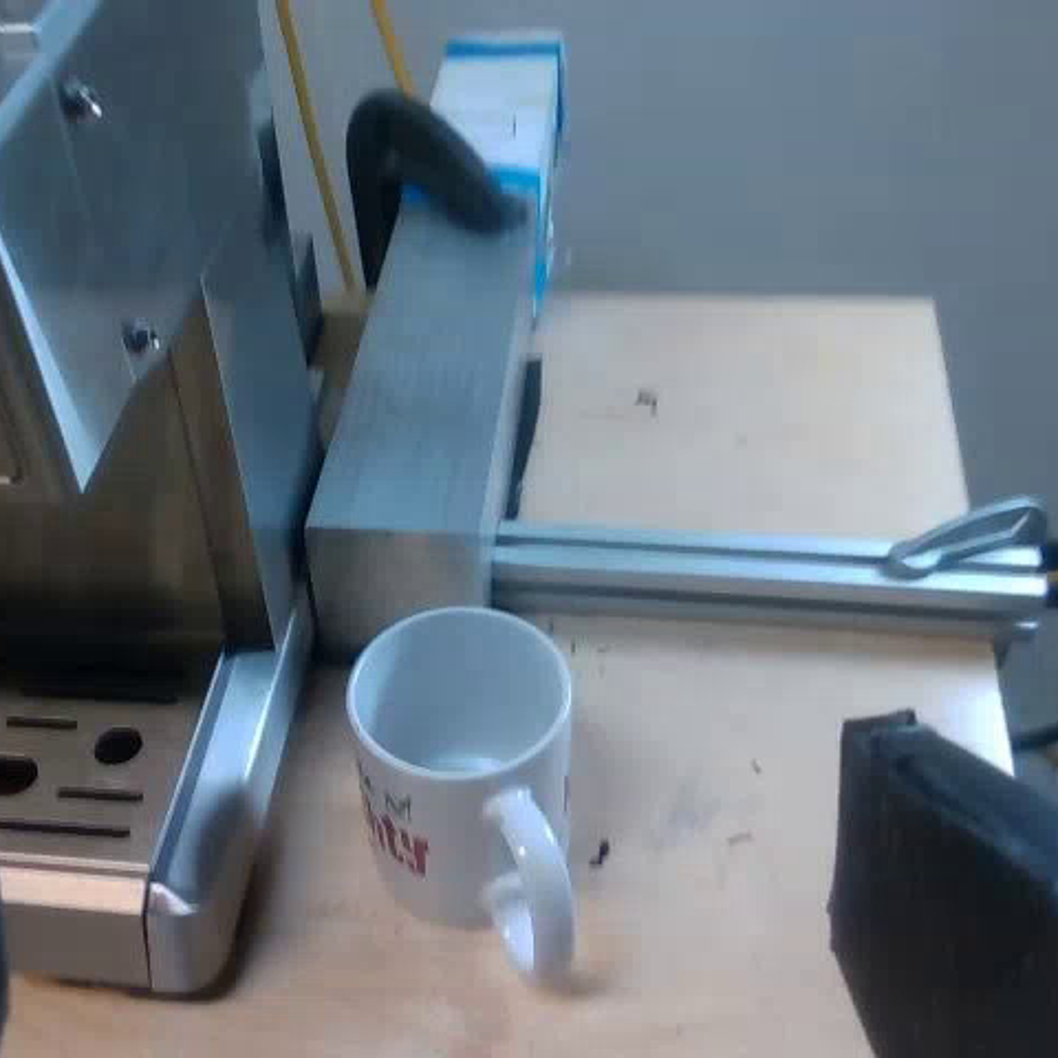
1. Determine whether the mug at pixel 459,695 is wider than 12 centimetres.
no
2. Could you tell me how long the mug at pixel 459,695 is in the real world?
It measures roughly 12.0 centimetres.
